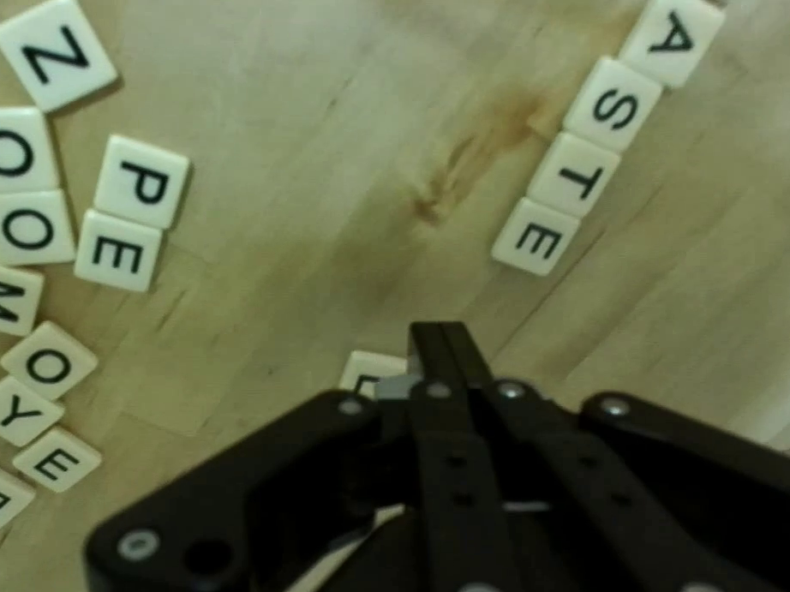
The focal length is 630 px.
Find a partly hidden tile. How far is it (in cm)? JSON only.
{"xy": [47, 361], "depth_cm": 17.1}
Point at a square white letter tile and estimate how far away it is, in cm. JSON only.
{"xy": [619, 95], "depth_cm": 15.6}
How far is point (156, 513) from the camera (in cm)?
9.2
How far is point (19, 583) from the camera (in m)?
0.218
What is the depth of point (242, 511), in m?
0.093
